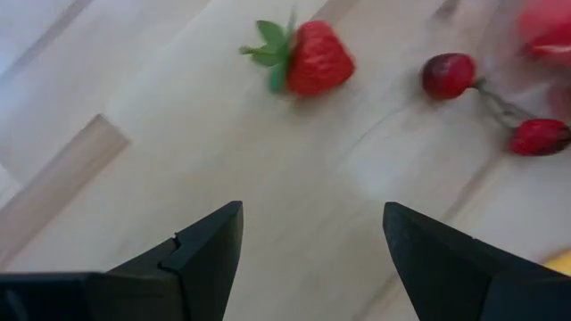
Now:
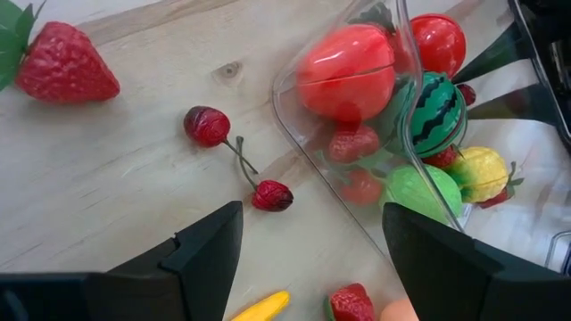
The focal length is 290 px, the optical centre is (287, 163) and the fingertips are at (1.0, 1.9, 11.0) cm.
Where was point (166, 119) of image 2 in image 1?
[400, 81]
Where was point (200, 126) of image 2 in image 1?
[445, 76]
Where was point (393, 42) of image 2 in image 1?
out of view
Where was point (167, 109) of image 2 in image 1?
[397, 71]
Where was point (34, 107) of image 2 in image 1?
[298, 103]
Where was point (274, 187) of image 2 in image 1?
[544, 127]
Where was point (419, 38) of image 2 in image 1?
out of view
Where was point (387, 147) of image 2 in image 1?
out of view
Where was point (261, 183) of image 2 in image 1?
[522, 124]
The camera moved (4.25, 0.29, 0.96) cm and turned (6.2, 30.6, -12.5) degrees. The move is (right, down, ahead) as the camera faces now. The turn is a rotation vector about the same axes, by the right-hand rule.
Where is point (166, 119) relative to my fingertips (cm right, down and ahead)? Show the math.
Same point in image 1: (400, 81)
Lens distortion: small
Corrected for the turn = (400, 81) rotated by (-6.2, -30.6, 12.5) degrees = (250, 126)
Shift in x = 250 - 166 = 84 px
Pixels from centre = 250 - 287 = -37 px
Depth = (focal length · move right - pixels from centre · move ahead) / shift = (290 · 4.25 - (-37) · 0.96) / 84 = (1232.5 - (-35.52)) / 84 = 1268.02 / 84 = 15.1 cm
Right of the camera = (x - centre x) · depth / focal length = (166 - 287) · 15.1 / 290 = -6.3 cm
Down from the camera = (y - centre y) · depth / focal length = (119 - 163) · 15.1 / 290 = -2.3 cm
From the fingertips = (right, down, depth) - fingertips = (-6.3, -2.3, 15.1) - (1.0, 1.9, 11.0) = (-7.3, -4.2, 4.1) cm
Between the fingers? no
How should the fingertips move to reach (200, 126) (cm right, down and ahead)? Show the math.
Same point in image 1: (445, 76)
Lens distortion: small
Corrected for the turn = (445, 76) rotated by (-6.2, -30.6, 12.5) degrees = (286, 134)
Shift in x = 286 - 200 = 86 px
Pixels from centre = 286 - 287 = -1 px
Depth = (focal length · move right - pixels from centre · move ahead) / shift = (290 · 4.25 - (-1) · 0.96) / 86 = (1232.5 - (-0.96)) / 86 = 1233.46 / 86 = 14.3 cm
Right of the camera = (x - centre x) · depth / focal length = (200 - 287) · 14.3 / 290 = -4.3 cm
Down from the camera = (y - centre y) · depth / focal length = (126 - 163) · 14.3 / 290 = -1.8 cm
From the fingertips = (right, down, depth) - fingertips = (-4.3, -1.8, 14.3) - (1.0, 1.9, 11.0) = (-5.3, -3.7, 3.3) cm
Between the fingers? no
